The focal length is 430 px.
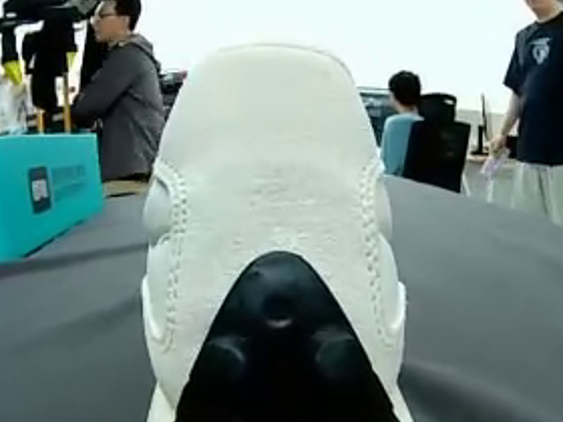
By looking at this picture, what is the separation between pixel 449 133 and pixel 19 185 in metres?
2.239

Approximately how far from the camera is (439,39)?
3221mm

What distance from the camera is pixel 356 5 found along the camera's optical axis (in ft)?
10.193

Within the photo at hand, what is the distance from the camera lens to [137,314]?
0.249 m

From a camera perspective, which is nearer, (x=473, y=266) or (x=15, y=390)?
(x=15, y=390)

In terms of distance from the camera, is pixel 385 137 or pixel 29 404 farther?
pixel 385 137

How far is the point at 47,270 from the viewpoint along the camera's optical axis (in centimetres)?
35.8

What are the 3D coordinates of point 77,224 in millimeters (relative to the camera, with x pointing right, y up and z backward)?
(-307, -10, -590)

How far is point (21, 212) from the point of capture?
41.8 cm

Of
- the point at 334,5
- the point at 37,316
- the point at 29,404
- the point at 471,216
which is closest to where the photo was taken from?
the point at 29,404

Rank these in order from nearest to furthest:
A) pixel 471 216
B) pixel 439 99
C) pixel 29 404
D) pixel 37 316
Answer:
pixel 29 404, pixel 37 316, pixel 471 216, pixel 439 99

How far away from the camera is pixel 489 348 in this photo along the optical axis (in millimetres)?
184

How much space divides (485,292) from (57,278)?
0.342m

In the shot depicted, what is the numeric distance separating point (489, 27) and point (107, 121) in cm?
325.4

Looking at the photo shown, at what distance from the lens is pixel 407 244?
1.276 feet

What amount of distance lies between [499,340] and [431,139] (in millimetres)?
2201

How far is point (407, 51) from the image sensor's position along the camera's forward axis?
10.527 ft

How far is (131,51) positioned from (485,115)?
2786 mm

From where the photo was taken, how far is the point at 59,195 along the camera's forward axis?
1.753 ft

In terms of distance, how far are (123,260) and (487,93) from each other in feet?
12.202

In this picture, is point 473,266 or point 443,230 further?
point 443,230

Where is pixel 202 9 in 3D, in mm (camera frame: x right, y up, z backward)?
(-602, 1575, -2975)

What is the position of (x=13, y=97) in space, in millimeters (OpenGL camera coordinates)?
(-2182, 1034, -2922)
